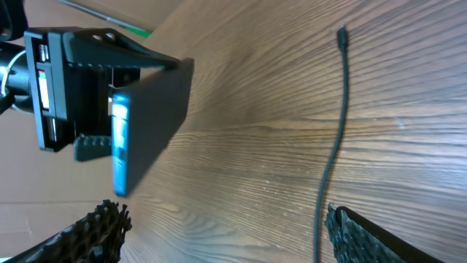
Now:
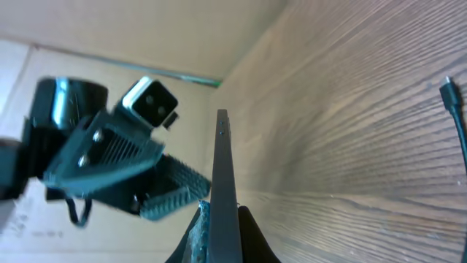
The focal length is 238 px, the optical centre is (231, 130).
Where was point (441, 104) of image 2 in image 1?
[336, 44]
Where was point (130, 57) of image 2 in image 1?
out of view
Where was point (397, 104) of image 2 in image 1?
[308, 45]
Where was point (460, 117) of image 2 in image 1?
[345, 54]
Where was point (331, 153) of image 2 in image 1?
[255, 90]
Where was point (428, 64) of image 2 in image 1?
[332, 14]
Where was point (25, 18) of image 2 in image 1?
out of view
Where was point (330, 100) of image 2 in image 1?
[259, 44]
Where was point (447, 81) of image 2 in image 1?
[341, 27]
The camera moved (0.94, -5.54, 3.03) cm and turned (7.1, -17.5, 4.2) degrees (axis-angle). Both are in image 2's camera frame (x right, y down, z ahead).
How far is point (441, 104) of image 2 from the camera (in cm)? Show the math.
In image 1: (336, 44)
Lens distortion: small
Without the rotation = (336, 44) rotated by (-7.1, 17.5, -4.2) degrees = (425, 51)
Disparity in y = 51 - 104 = -53 px
Pixels from centre = 51 - 130 = -79 px
Depth = (focal length * move down - pixels from centre * move ahead) / disparity = (238 * (-5.54) - (-79) * 3.03) / (-53) = (-1318.52 - (-239.37)) / (-53) = -1079.15 / (-53) = 20.4 cm
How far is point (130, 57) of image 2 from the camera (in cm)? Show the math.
In image 1: out of view, so can't triangulate
Depth by eye ≈ 85.9 cm
